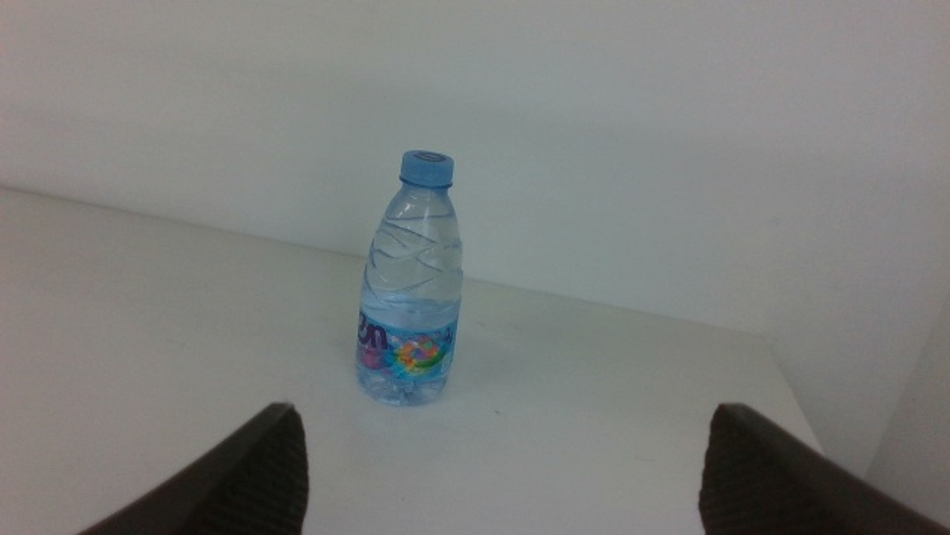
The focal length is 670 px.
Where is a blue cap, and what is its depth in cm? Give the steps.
Pixel: (426, 165)
Endpoints: (403, 166), (451, 171)
Apparent size = √((451 - 403)² + (171 - 166)²) = 48 px
True size ≈ 3.0 cm
Distance = focal length · true size / apparent size = 670 · 3.0 / 48 = 41.9 cm
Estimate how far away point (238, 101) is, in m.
0.648
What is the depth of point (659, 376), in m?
0.562
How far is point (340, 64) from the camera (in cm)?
62.2
